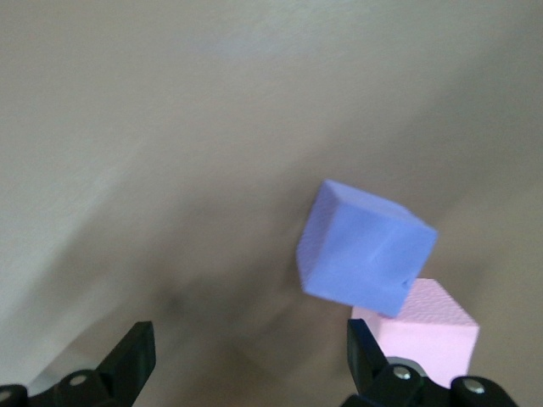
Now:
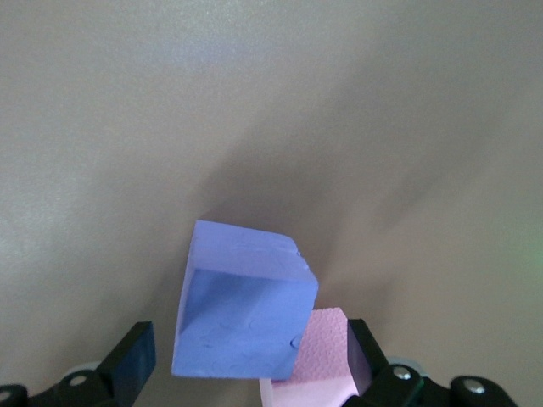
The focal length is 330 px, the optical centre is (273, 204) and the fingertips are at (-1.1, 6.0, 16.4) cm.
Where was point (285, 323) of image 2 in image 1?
[402, 264]
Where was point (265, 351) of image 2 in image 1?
[381, 287]
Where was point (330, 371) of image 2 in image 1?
[432, 319]
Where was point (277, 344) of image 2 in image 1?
[392, 282]
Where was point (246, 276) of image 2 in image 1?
[380, 215]
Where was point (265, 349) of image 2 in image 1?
[381, 285]
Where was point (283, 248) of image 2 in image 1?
[400, 209]
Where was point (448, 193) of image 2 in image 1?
out of view
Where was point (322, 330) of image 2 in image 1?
[421, 291]
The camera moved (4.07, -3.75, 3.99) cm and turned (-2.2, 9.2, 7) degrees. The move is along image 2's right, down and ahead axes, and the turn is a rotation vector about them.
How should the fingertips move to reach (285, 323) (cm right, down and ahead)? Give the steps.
Match in image 1: (402, 264)
Lens distortion: small
Without the rotation = (402, 264) rotated by (2.2, -9.2, -7) degrees = (349, 236)
Parallax in y = 236 - 323 = -87 px
Pixels from centre = 236 - 204 = 32 px
Depth = (focal length * move down - pixels from centre * move ahead) / parallax = (330 * (-3.75) - 32 * 3.99) / (-87) = (-1237.5 - 127.68) / (-87) = -1365.18 / (-87) = 15.7 cm
Right of the camera = (x - centre x) * depth / focal length = (285 - 273) * 15.7 / 330 = 0.6 cm
Down from the camera = (y - centre y) * depth / focal length = (323 - 204) * 15.7 / 330 = 5.7 cm
Offset = (right, down, depth) - fingertips = (0.6, 5.7, 15.7) - (-1.1, 6.0, 16.4) = (1.7, -0.3, -0.7) cm
If I closed now, would that point be between the fingertips? yes
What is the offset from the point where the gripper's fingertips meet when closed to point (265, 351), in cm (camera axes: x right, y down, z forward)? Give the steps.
Match in image 1: (381, 287)
Lens distortion: small
Without the rotation = (381, 287) rotated by (2.2, -9.2, -7) degrees = (332, 261)
Parallax in y = 261 - 351 = -90 px
Pixels from centre = 261 - 204 = 57 px
Depth = (focal length * move down - pixels from centre * move ahead) / parallax = (330 * (-3.75) - 57 * 3.99) / (-90) = (-1237.5 - 227.43) / (-90) = -1464.93 / (-90) = 16.3 cm
Right of the camera = (x - centre x) * depth / focal length = (265 - 273) * 16.3 / 330 = -0.4 cm
Down from the camera = (y - centre y) * depth / focal length = (351 - 204) * 16.3 / 330 = 7.3 cm
Offset = (right, down, depth) - fingertips = (-0.4, 7.3, 16.3) - (-1.1, 6.0, 16.4) = (0.7, 1.3, -0.1) cm
If I closed now, would that point be between the fingertips? maybe
